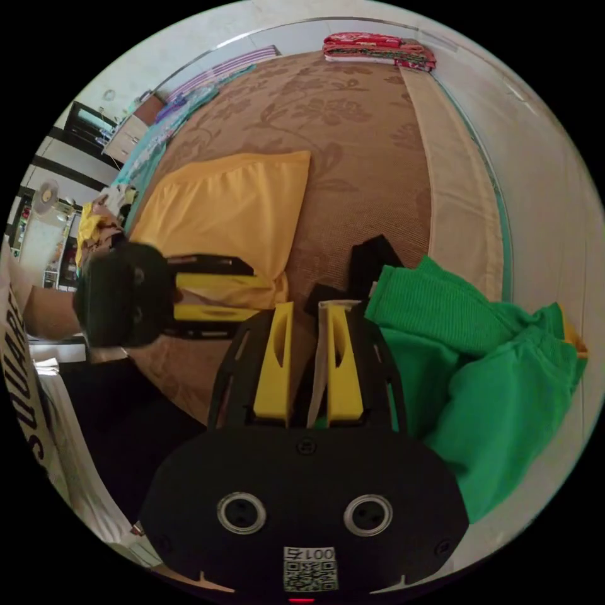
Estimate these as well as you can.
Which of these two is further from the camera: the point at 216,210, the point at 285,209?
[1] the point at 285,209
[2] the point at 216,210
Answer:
2
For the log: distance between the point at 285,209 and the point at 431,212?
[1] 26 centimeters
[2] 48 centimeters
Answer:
1
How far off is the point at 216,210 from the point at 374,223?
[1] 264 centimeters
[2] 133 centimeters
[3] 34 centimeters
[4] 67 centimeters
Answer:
3
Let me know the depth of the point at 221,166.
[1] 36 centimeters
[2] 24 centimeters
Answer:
1
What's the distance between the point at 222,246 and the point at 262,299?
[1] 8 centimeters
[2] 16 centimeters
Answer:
2
